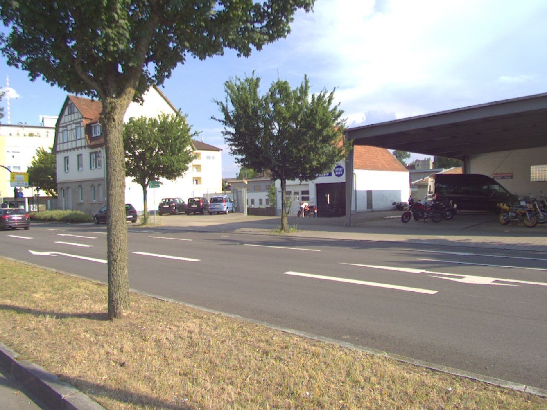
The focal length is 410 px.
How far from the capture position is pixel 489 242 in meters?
13.6

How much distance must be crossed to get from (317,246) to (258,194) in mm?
52338

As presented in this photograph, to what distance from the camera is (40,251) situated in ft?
43.6

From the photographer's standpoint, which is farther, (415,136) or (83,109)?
(83,109)

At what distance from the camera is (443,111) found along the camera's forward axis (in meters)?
17.4

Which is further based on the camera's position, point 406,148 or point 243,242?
point 406,148

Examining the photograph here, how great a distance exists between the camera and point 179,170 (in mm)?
25856

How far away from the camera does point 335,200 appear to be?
36.9 meters

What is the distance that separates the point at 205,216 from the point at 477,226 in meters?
22.3

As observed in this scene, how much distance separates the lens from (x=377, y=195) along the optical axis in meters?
34.9

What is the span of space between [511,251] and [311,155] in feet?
27.6

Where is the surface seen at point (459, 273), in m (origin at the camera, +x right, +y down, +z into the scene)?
(3.64, 1.32, 8.07)

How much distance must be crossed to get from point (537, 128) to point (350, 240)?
46.7 feet

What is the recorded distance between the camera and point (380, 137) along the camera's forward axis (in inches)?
925

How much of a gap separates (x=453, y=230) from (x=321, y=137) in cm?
677

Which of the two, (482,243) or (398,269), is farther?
(482,243)

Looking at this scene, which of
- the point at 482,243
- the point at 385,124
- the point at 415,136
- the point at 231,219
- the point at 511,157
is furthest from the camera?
the point at 511,157

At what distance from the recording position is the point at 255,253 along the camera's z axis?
472 inches

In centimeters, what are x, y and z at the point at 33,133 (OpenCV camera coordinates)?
(-4157, -1202, 7013)

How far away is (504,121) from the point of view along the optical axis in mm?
19697

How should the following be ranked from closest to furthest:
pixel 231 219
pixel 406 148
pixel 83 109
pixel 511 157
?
pixel 406 148 → pixel 231 219 → pixel 511 157 → pixel 83 109

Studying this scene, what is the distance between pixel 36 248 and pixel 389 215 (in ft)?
75.2

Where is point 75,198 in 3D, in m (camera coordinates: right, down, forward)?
(-19.47, -0.60, 40.03)
